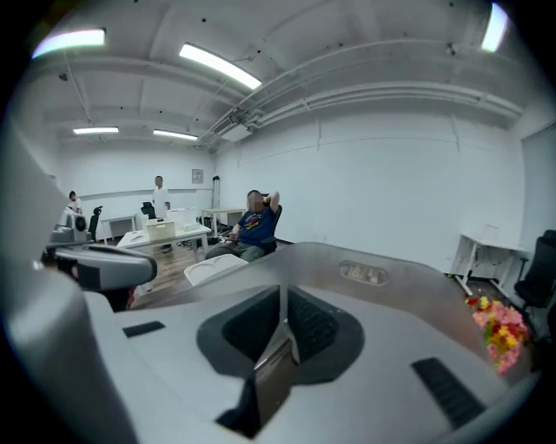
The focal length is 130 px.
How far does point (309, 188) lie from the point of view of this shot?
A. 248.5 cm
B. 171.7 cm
A
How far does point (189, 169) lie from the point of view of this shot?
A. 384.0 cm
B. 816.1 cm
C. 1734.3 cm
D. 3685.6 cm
A
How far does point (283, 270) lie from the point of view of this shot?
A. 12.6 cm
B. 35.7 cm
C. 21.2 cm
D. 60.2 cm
C
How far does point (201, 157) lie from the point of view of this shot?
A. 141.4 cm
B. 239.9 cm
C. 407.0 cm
C
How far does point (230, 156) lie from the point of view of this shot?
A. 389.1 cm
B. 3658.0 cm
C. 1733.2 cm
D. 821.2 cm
A
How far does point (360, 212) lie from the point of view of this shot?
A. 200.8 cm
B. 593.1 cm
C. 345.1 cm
A
